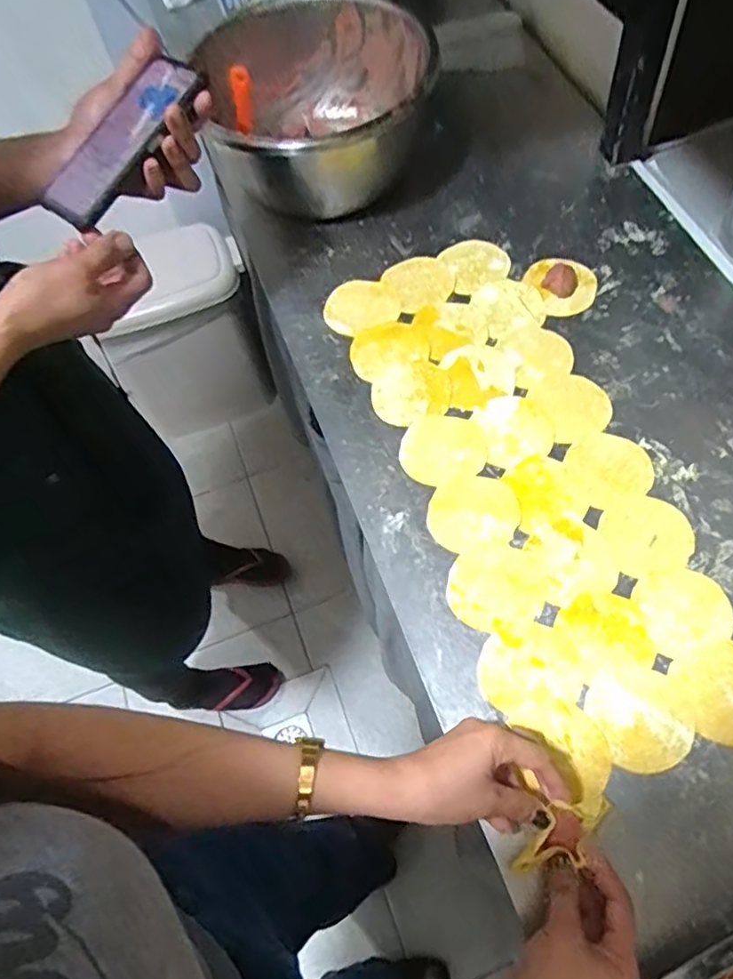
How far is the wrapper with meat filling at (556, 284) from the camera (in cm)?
69.5
